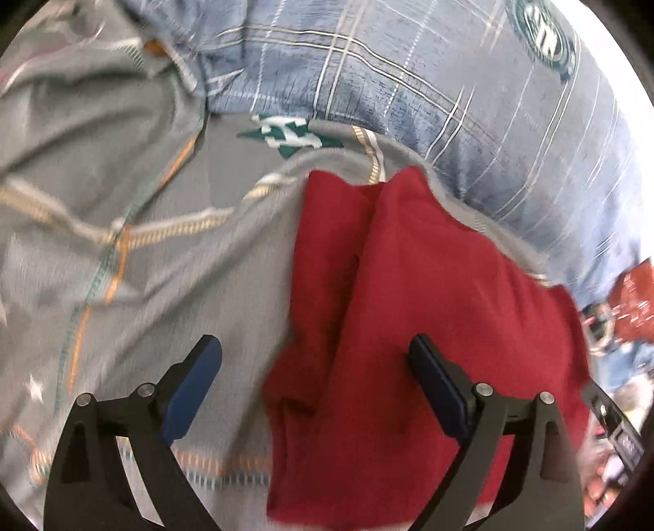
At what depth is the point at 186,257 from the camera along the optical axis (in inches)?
4.79

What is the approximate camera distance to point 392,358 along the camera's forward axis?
4.22 inches

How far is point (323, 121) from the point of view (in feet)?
0.699

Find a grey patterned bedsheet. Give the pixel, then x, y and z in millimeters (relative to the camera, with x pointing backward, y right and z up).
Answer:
[123, 213], at (-128, -128, 37)

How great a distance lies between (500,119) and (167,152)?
0.356 meters

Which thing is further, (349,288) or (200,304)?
(349,288)

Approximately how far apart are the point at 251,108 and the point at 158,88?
0.352 feet

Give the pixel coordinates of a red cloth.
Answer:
[429, 311]

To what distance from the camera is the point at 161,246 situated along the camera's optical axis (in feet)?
0.420

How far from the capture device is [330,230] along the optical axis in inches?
5.93

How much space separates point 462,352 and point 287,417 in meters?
0.099

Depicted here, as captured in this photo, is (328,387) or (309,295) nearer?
(328,387)

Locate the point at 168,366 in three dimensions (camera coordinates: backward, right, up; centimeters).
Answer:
(-9.6, -6.8, -4.5)

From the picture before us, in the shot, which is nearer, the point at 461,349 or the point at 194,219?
the point at 461,349

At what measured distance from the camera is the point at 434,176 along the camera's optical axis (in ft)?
0.764

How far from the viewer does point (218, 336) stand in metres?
0.113

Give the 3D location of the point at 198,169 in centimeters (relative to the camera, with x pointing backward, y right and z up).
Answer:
(-17.4, -9.4, 7.9)

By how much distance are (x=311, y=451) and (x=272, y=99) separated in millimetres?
300

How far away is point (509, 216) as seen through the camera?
0.941 ft
